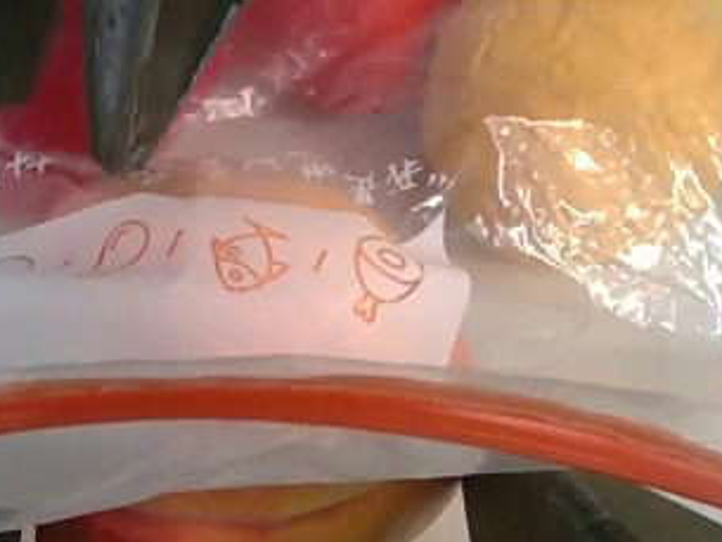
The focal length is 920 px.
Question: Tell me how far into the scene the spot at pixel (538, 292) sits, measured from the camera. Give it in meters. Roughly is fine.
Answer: 0.16 m

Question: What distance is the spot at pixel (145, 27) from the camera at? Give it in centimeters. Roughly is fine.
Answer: 11 cm

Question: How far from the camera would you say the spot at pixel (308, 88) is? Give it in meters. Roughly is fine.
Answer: 0.17 m

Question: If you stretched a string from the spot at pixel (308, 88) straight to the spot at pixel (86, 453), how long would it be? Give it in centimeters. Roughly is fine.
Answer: 10 cm

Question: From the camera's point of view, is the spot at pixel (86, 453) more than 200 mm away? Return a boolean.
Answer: false

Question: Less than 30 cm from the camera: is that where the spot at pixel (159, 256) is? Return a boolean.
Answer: true

